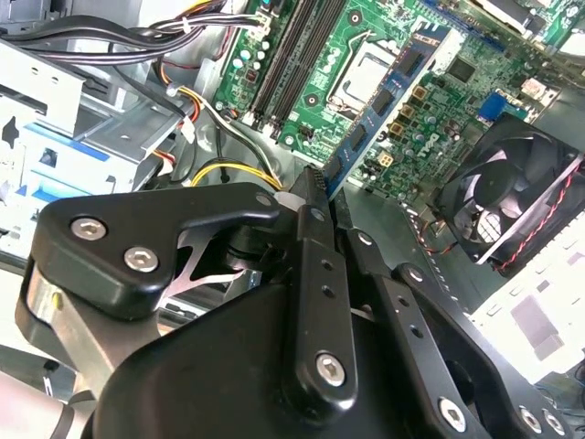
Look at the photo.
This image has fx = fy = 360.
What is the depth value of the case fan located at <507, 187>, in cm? 25.1 centimetres
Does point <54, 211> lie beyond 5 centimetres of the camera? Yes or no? yes
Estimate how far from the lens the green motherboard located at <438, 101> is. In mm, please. 329 millimetres
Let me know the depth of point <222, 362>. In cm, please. 6.6 centimetres
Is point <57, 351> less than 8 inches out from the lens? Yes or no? yes
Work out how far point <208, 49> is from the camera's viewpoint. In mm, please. 322 millimetres
